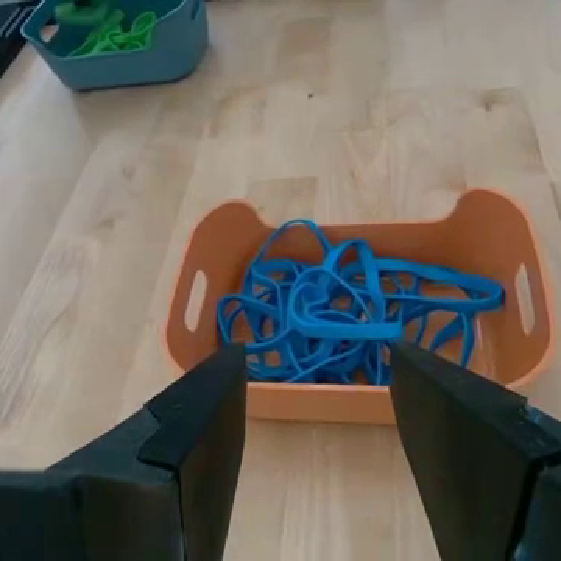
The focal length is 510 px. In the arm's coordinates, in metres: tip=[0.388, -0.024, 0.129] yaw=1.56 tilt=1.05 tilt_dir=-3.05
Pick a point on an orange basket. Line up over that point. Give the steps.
Orange basket: pixel (480, 242)
Where the gripper would land: (353, 532)
Error right in the image ≈ 0.075 m
Error up in the image ≈ 0.115 m
Image right, in the arm's axes = (cos(yaw), sin(yaw)) = (cos(1.56), sin(1.56)) = (0.011, 1.000)
Image up, in the arm's axes = (-sin(yaw), cos(yaw)) = (-1.000, 0.011)
Move = error right · image right + error up · image up = 0.075 · (0.011, 1.000) + 0.115 · (-1.000, 0.011) = (-0.114, 0.076) m
New position = tip + move = (0.388, -0.024) + (-0.114, 0.076) = (0.274, 0.052) m
Distance to move = √((-0.114)² + 0.076²) = 0.137 m
Lined up before moving (within 0.02 m)? 0.137 ≥ 0.02, so no
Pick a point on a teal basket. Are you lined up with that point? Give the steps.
Teal basket: pixel (162, 63)
Where the gripper would land: (353, 532)
Error right in the image ≈ -0.122 m
Error up in the image ≈ 0.366 m
Image right, in the arm's axes = (cos(yaw), sin(yaw)) = (cos(1.56), sin(1.56)) = (0.011, 1.000)
Image up, in the arm's axes = (-sin(yaw), cos(yaw)) = (-1.000, 0.011)
Move = error right · image right + error up · image up = -0.122 · (0.011, 1.000) + 0.366 · (-1.000, 0.011) = (-0.367, -0.118) m
New position = tip + move = (0.388, -0.024) + (-0.367, -0.118) = (0.021, -0.142) m
Distance to move = √((-0.367)² + (-0.118)²) = 0.386 m
Lined up (within 0.02 m)? 0.386 ≥ 0.02, so no
